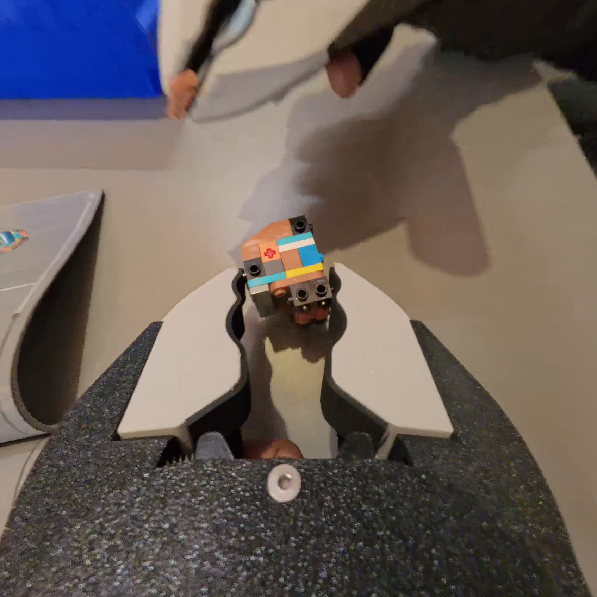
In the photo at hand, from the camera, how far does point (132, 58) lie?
8.26 inches

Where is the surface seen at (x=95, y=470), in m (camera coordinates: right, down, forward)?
(-0.040, 0.033, 0.055)

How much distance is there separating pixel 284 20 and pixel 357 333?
0.107 m

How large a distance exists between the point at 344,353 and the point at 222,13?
125 millimetres

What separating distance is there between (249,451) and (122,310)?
11.2cm

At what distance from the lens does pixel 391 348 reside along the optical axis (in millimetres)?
84

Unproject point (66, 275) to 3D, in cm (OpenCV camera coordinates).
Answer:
(-15.3, -1.5, 18.1)

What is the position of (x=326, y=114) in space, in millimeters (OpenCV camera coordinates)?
(23, -153, 231)

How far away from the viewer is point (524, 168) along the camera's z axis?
0.202 meters

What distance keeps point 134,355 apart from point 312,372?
95mm

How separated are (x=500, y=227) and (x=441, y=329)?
83mm

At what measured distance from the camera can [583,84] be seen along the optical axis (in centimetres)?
27.7

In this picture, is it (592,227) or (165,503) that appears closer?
(165,503)

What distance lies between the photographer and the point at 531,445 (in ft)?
0.456

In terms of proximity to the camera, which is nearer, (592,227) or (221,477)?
(221,477)

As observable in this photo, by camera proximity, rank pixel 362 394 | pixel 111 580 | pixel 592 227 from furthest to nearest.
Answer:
1. pixel 592 227
2. pixel 362 394
3. pixel 111 580

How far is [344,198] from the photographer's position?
0.648 ft

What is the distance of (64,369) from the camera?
6.20 inches

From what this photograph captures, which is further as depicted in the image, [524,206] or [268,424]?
[524,206]

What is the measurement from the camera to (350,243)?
184mm

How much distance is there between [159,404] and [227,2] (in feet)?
0.429

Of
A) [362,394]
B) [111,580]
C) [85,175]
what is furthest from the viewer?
[85,175]

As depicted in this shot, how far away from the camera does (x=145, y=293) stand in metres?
0.174
